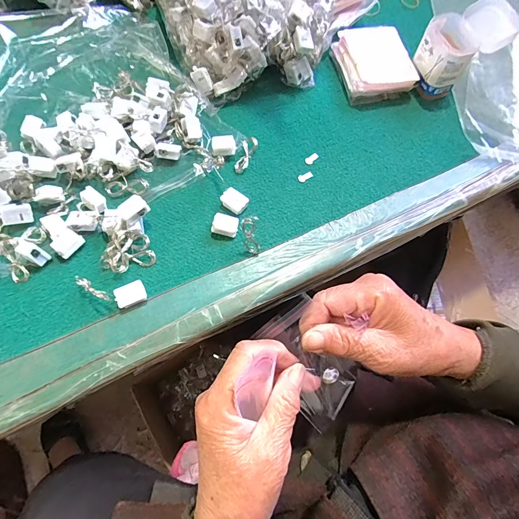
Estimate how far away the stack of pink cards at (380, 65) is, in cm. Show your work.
Edges: (358, 27), (386, 99)
Actual size ≈ 10.3 cm
Size in the image = sqrt((386 - 358)^2 + (99 - 27)^2) = 77 px
Focal length ≈ 320 px
Depth = focal length * actual size / size in the image = 320 * 10.3 / 77 = 42.8 cm
